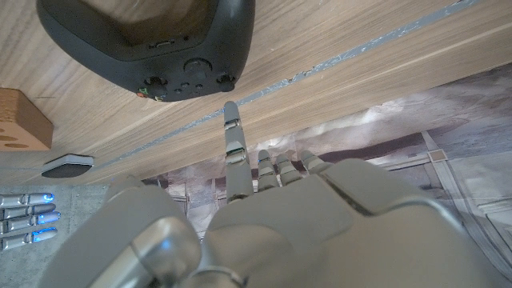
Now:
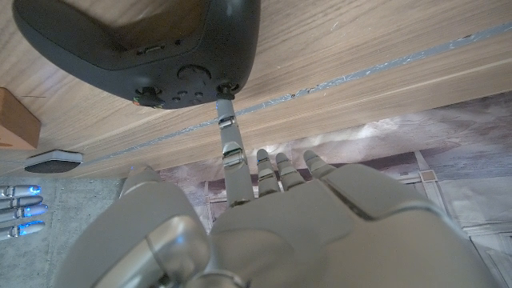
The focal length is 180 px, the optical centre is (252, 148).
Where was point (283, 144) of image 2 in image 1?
[286, 136]
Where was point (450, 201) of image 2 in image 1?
[462, 179]
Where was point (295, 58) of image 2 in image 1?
[288, 39]
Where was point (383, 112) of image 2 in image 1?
[385, 93]
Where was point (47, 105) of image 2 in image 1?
[58, 106]
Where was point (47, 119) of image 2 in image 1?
[59, 121]
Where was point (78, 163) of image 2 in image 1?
[90, 166]
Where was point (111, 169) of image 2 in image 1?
[122, 173]
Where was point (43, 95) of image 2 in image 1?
[53, 95]
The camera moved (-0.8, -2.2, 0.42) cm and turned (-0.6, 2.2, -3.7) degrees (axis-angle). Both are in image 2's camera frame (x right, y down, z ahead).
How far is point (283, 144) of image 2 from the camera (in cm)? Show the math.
In image 1: (286, 136)
Lens distortion: small
Corrected for the turn = (286, 136) rotated by (0.6, -2.2, 3.7) degrees = (280, 136)
Parallax in y = 136 - 144 = -8 px, too small to triangulate
Depth by eye ≈ 55.3 cm
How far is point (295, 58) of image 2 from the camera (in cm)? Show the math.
In image 1: (288, 39)
Lens distortion: small, but non-square pixels can throw off triangulation
Depth by eye ≈ 20.0 cm
